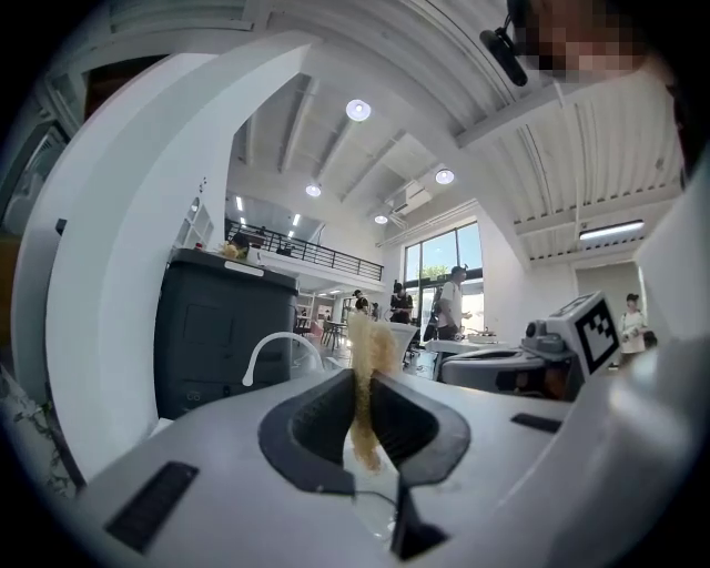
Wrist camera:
Check whether the distance from the camera to pixel (385, 243) exceeds 400 cm. Return a boolean. -> true
What's the distance to pixel (269, 286) from the camera position? -> 59 cm
What distance separates pixel (298, 227) from the camera? -> 624 cm
Estimate, in the real 3D scene, the distance from pixel (467, 346) to pixel (298, 227). -> 656 cm
Tell me the distance between the camera and pixel (384, 150). -> 408 cm
Depth reading at pixel (367, 255)? -> 752 cm
